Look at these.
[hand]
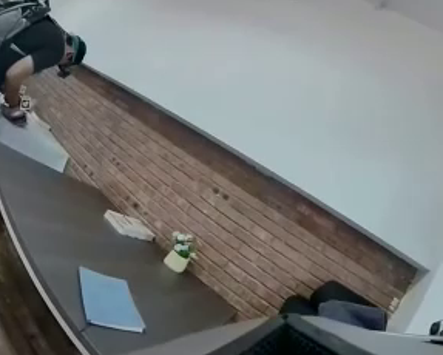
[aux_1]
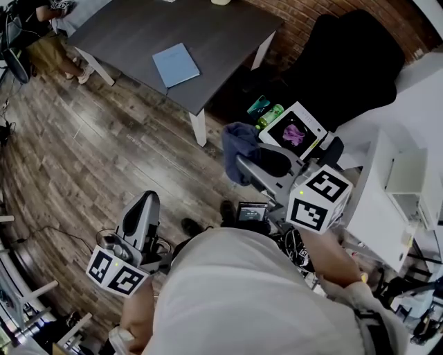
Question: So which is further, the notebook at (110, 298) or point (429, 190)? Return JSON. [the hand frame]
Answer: {"result": "point (429, 190)"}

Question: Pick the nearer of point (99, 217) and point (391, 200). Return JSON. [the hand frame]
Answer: {"result": "point (391, 200)"}

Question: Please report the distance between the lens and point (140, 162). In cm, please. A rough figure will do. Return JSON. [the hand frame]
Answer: {"result_cm": 157}

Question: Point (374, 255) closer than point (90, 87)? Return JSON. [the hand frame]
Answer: {"result": true}

